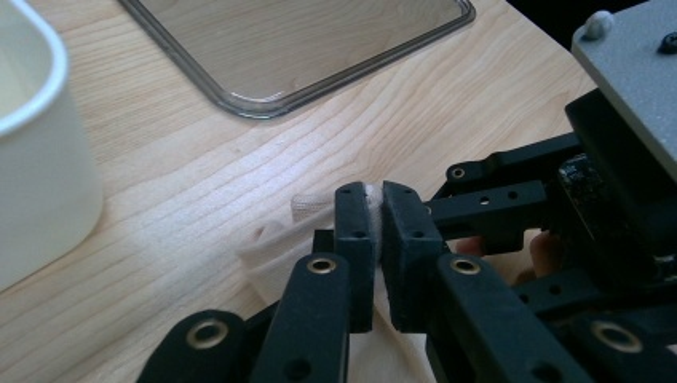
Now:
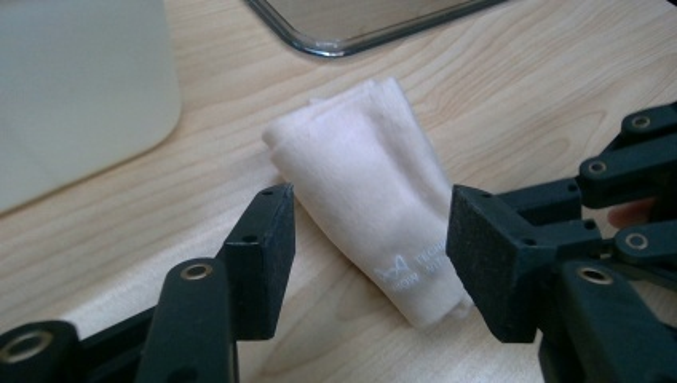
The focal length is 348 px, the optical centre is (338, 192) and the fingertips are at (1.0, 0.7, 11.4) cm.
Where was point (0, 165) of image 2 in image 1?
out of view
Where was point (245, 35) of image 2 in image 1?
[168, 96]
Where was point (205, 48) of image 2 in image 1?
[124, 114]
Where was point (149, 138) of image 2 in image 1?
[67, 242]
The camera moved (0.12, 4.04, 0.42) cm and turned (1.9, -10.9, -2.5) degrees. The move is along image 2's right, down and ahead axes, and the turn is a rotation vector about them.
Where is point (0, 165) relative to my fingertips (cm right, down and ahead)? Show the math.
Same point in image 1: out of view, so can't triangulate
Estimated depth ~ 10.4 cm
Right of the camera = (x - centre x) * depth / focal length = (0 - 338) * 10.4 / 348 = -10.1 cm
Down from the camera = (y - centre y) * depth / focal length = (165 - 192) * 10.4 / 348 = -0.8 cm
From the fingertips = (right, down, depth) - fingertips = (-10.1, -0.8, 10.4) - (1.0, 0.7, 11.4) = (-11.1, -1.5, -1.0) cm
Between the fingers? no
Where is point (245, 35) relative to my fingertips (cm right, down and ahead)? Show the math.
Same point in image 1: (168, 96)
Lens distortion: small
Without the rotation = (168, 96) rotated by (-1.9, 10.9, 2.5) degrees = (249, 109)
Disparity in y = 109 - 35 = 74 px
Pixels from centre = 109 - 192 = -83 px
Depth = (focal length * move down - pixels from centre * move ahead) / disparity = (348 * 4.04 - (-83) * 0.42) / 74 = (1405.92 - (-34.86)) / 74 = 1440.78 / 74 = 19.5 cm
Right of the camera = (x - centre x) * depth / focal length = (245 - 338) * 19.5 / 348 = -5.2 cm
Down from the camera = (y - centre y) * depth / focal length = (35 - 192) * 19.5 / 348 = -8.8 cm
From the fingertips = (right, down, depth) - fingertips = (-5.2, -8.8, 19.5) - (1.0, 0.7, 11.4) = (-6.2, -9.5, 8.1) cm
Between the fingers? no
